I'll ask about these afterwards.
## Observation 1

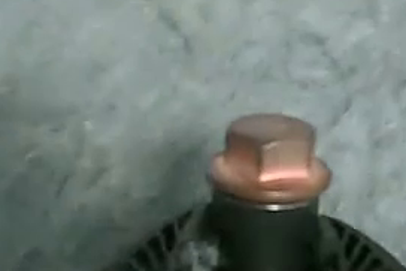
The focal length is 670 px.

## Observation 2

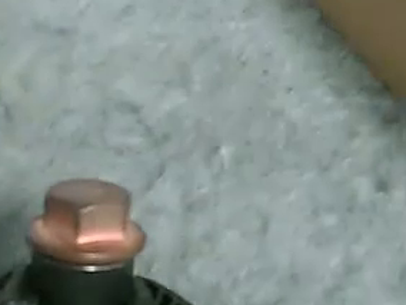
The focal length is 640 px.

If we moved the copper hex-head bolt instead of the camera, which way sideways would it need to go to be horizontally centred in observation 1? left
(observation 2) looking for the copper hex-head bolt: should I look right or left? left
